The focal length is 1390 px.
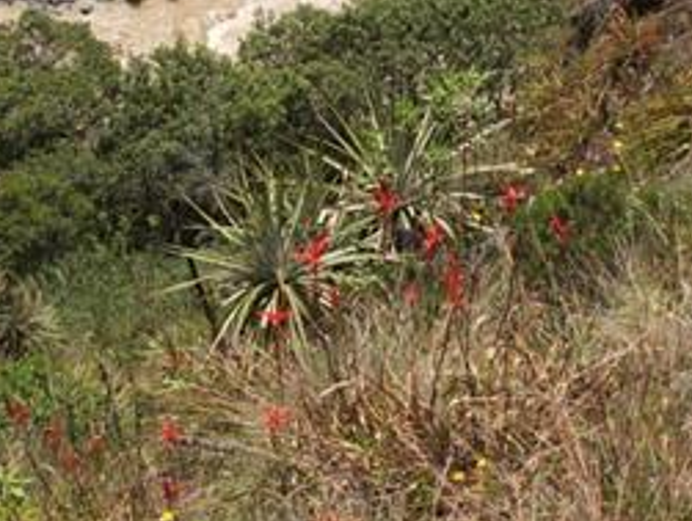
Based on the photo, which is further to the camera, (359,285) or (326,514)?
(359,285)

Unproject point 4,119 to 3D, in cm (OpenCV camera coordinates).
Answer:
(-467, -192, 1853)

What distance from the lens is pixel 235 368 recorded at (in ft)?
24.6

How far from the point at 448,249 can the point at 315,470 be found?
253 cm

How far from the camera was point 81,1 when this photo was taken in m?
24.6

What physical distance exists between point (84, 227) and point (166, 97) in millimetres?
2781

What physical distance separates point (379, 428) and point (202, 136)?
11.4 meters

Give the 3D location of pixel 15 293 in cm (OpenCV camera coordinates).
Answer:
(-313, 32, 1294)

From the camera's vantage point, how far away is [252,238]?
9000mm

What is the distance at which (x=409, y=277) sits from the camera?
28.6 feet

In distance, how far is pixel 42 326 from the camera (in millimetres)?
12420

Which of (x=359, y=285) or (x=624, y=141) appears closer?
(x=359, y=285)

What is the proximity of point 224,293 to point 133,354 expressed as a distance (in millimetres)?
861

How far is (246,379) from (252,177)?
8405mm

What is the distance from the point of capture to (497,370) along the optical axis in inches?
250

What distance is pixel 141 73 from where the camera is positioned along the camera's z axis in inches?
748

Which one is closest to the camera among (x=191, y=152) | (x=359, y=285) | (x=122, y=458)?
(x=122, y=458)

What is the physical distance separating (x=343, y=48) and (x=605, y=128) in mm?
6871

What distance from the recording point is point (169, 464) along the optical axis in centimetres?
686

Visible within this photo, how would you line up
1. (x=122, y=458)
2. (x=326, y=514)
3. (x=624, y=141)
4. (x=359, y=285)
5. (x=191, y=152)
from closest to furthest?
(x=326, y=514)
(x=122, y=458)
(x=359, y=285)
(x=624, y=141)
(x=191, y=152)

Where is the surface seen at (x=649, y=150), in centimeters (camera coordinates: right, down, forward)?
(226, -84, 1068)

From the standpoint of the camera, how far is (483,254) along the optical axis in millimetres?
8513

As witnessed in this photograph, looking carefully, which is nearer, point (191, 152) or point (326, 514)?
point (326, 514)
